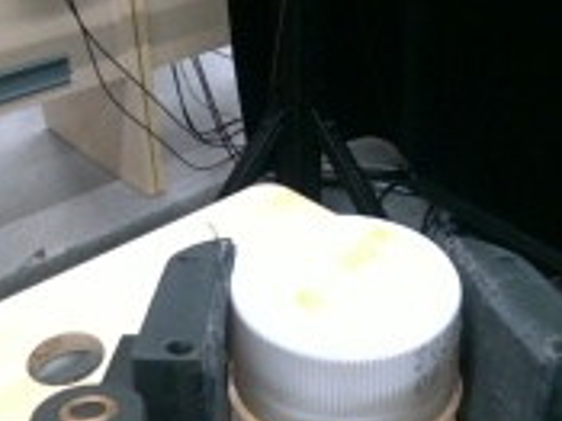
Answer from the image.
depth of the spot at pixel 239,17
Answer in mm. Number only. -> 1442
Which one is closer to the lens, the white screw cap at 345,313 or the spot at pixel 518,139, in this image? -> white screw cap at 345,313
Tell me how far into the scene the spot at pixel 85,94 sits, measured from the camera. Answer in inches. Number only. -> 73.4
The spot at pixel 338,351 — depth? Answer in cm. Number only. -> 7.5
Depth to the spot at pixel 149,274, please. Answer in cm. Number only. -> 52.3
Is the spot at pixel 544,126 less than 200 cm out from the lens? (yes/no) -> Yes.
